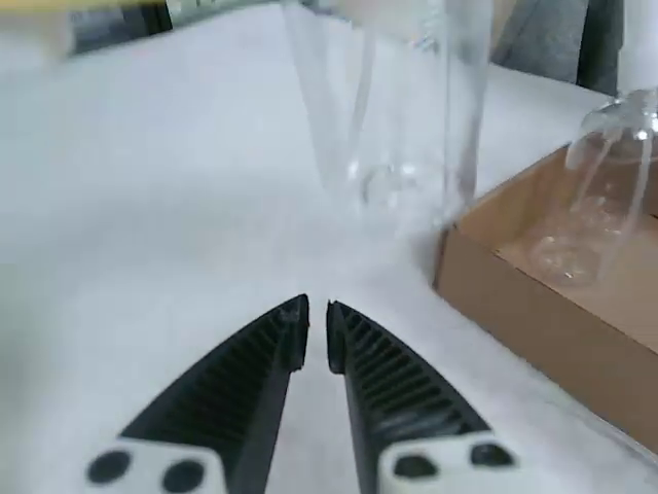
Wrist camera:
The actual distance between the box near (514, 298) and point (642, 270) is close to five inches.
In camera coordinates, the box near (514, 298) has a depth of eight inches.
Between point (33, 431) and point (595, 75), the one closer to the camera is point (33, 431).
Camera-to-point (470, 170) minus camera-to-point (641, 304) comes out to four inches.
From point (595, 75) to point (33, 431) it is twenty inches.
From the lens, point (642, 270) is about eleven inches away.
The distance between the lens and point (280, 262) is eleven inches.
